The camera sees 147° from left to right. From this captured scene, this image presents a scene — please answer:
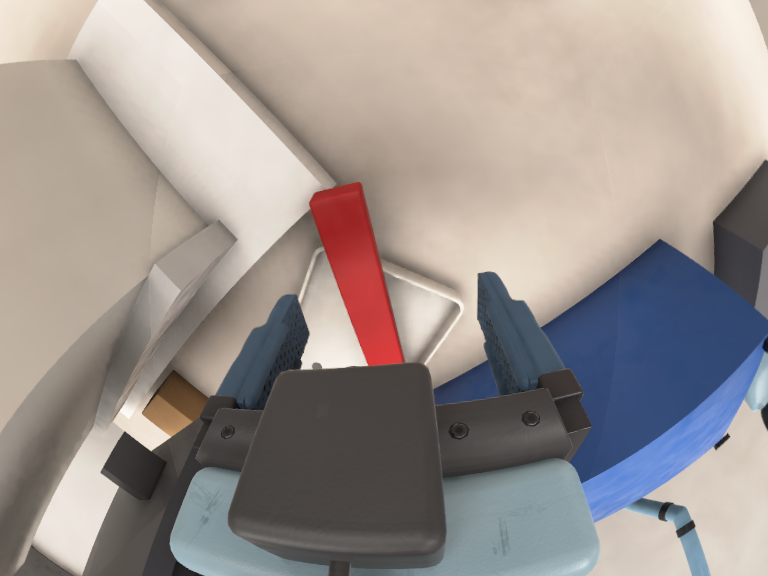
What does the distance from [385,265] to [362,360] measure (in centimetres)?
10.5

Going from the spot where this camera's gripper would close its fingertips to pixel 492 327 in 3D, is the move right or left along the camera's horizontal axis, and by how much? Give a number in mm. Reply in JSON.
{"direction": "right", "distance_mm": 46}

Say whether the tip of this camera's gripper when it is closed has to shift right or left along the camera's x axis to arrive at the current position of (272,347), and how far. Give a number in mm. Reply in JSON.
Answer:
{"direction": "left", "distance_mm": 49}

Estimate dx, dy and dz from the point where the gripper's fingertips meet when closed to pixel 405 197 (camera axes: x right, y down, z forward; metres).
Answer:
(0.013, -0.072, 0.043)

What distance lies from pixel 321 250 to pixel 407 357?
13.0cm

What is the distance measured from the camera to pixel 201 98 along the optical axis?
138mm

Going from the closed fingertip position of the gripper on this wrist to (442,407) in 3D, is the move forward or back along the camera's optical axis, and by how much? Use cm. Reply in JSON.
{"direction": "back", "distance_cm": 8.9}

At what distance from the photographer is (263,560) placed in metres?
0.037

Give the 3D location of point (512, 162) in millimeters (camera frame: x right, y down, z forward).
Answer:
(90, -88, 184)

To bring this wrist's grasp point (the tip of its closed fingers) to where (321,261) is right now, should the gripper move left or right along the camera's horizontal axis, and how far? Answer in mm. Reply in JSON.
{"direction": "left", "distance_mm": 50}

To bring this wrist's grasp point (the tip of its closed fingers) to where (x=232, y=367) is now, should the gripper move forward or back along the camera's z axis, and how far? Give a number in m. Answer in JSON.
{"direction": "back", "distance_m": 0.051}

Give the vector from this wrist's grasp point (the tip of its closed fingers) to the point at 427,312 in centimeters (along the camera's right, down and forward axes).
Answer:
(3.4, 1.1, 8.6)

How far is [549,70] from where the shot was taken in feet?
0.483

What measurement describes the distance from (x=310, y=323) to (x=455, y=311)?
0.404 feet

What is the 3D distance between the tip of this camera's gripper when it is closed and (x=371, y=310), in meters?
0.049

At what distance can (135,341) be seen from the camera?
14.7 cm

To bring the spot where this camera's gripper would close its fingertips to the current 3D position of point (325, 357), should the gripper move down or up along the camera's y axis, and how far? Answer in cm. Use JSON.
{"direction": "down", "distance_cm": 5.6}

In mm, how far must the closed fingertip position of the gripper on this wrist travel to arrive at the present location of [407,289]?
78

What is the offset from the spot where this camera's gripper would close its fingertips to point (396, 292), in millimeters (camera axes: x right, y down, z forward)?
(8, -6, 78)

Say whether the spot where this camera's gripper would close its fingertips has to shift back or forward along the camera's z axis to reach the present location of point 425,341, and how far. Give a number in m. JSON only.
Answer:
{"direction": "forward", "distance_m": 0.101}
